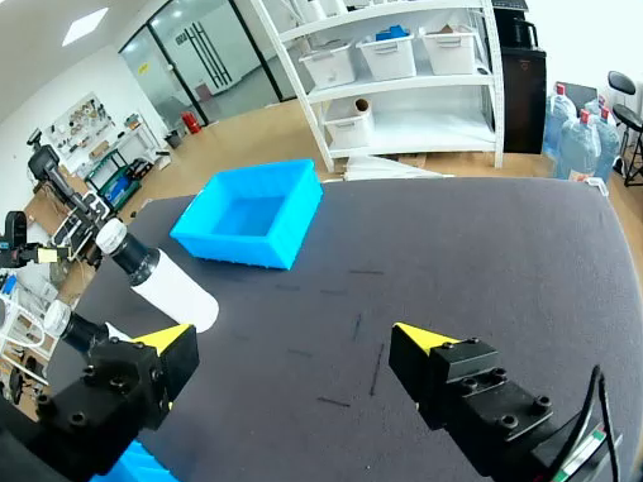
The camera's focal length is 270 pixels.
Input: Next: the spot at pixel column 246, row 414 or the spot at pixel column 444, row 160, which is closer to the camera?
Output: The spot at pixel column 246, row 414.
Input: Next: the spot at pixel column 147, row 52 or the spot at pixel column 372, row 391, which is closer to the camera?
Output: The spot at pixel column 372, row 391.
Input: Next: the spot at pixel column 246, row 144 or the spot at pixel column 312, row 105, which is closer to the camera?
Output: The spot at pixel column 312, row 105.
